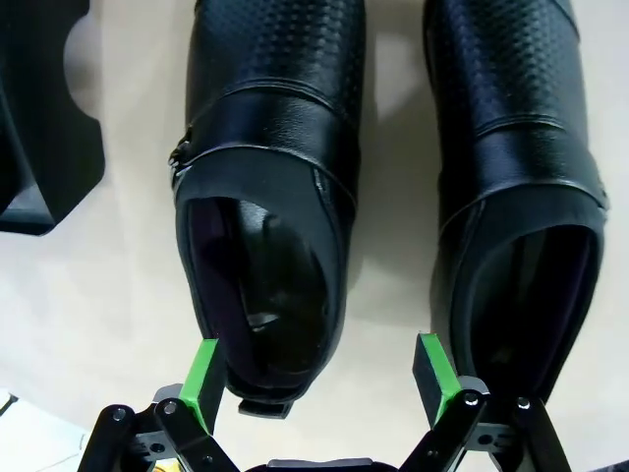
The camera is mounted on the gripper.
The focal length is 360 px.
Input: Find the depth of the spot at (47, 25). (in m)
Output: approx. 0.136 m
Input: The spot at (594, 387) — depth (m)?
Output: approx. 0.244 m
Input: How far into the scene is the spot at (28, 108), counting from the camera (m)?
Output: approx. 0.141 m
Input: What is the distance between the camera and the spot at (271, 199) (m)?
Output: approx. 0.108 m
